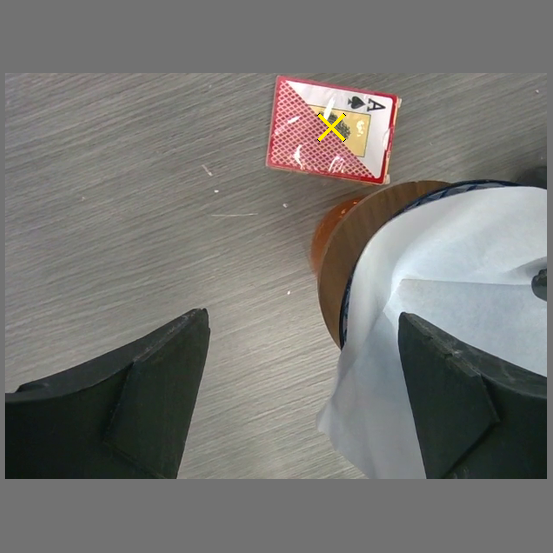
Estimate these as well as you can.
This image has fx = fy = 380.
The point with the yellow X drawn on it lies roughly 18.2 centimetres from the fingertips.
